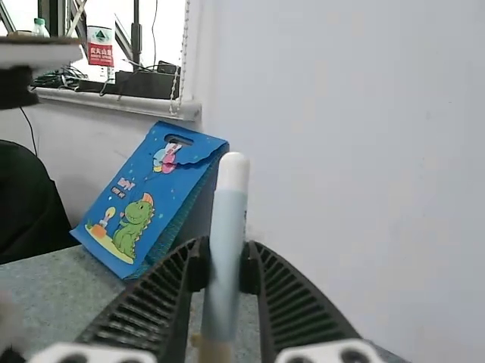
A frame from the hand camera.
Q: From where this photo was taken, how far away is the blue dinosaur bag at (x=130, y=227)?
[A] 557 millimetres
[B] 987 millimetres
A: [A]
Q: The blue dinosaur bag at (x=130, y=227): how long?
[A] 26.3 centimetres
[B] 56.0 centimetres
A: [A]
